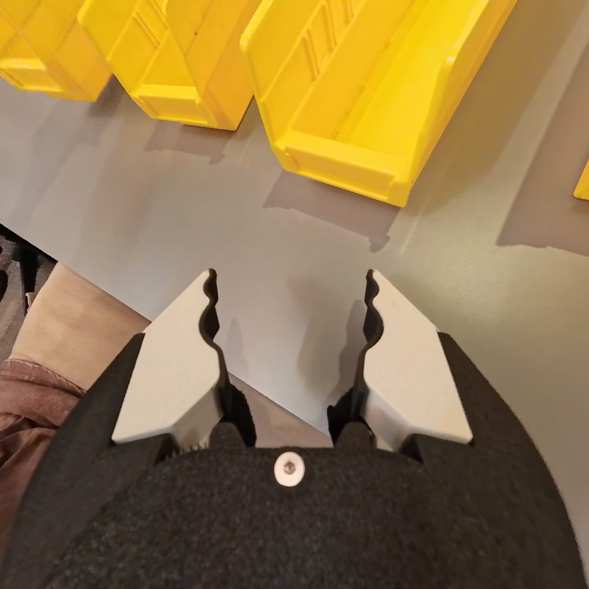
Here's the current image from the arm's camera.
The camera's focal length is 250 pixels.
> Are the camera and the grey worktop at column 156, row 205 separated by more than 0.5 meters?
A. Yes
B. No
B
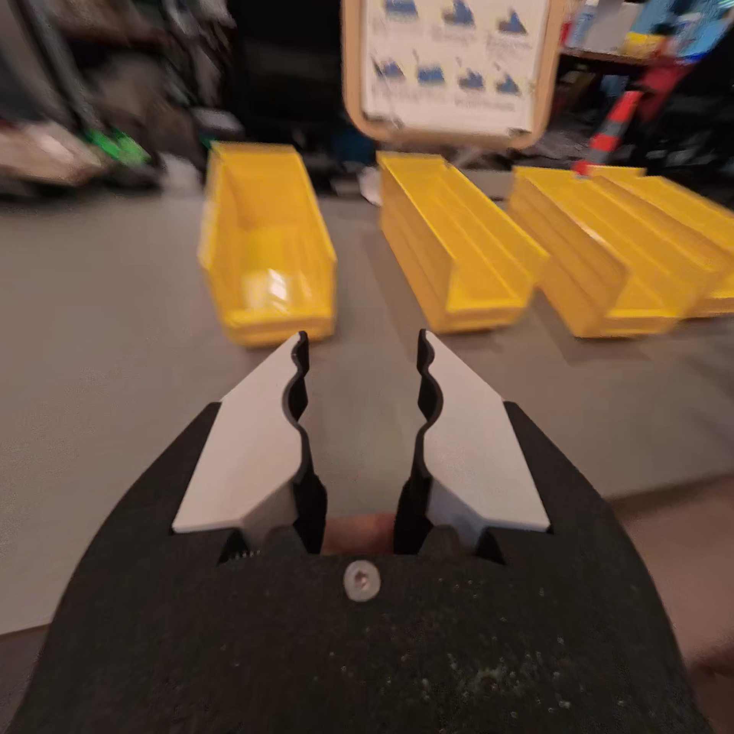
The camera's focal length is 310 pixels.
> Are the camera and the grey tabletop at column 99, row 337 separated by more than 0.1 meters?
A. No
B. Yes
B
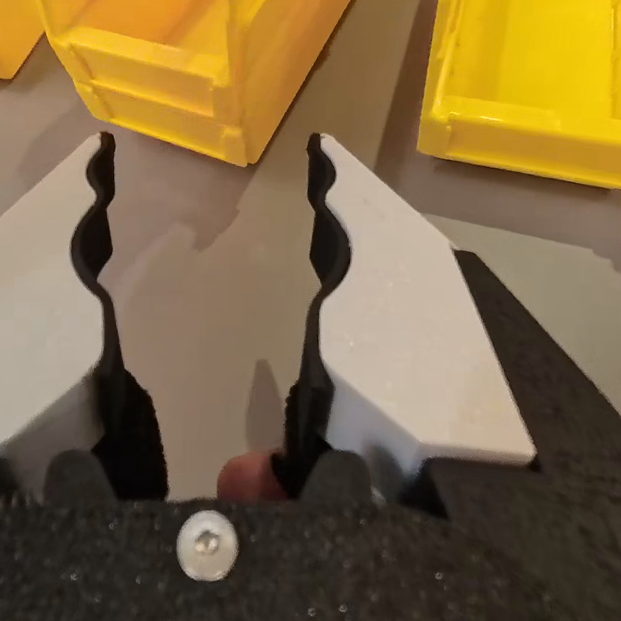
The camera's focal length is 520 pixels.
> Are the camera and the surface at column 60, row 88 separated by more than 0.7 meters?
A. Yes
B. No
B
